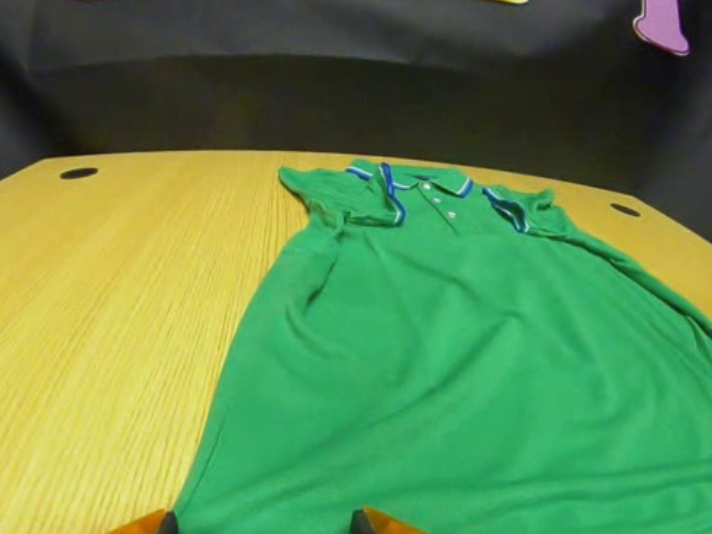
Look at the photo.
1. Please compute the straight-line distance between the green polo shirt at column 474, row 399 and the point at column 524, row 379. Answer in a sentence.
That's roughly 38 mm.
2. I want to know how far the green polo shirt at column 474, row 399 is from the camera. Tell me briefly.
About 214 mm from the camera.
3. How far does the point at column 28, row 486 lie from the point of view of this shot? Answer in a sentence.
That's 130 mm.
